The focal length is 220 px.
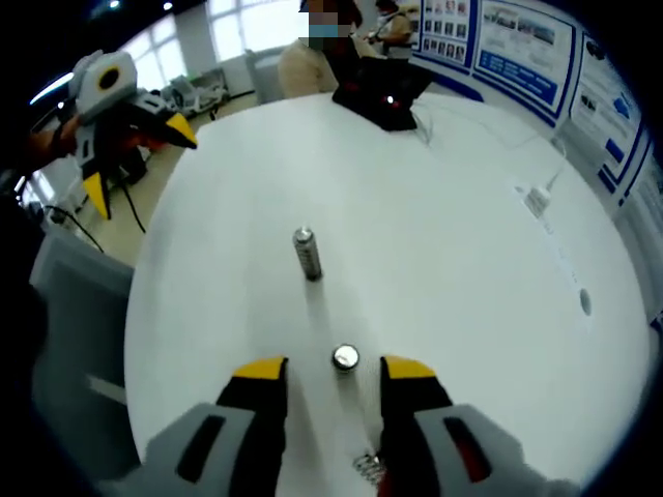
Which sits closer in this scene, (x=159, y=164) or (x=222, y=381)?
(x=222, y=381)

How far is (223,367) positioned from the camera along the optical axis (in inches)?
5.74

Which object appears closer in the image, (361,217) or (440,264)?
(440,264)

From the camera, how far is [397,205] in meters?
0.229

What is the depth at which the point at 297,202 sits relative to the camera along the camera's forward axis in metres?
0.239

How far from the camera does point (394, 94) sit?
30.4 cm

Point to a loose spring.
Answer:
(365, 467)

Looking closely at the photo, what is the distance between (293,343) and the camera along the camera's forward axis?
0.158 metres

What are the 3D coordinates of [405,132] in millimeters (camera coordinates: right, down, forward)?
(126, -222, 329)

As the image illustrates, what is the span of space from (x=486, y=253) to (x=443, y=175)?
0.128 meters

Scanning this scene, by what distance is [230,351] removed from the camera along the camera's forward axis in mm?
154

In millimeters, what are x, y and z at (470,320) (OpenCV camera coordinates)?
(118, 56, 157)

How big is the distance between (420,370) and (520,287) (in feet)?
0.585

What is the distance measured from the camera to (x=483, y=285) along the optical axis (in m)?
0.173

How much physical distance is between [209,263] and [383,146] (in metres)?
0.289

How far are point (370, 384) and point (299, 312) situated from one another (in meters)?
0.080

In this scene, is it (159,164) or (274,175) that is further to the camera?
(159,164)

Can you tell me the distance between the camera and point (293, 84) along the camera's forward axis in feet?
1.875
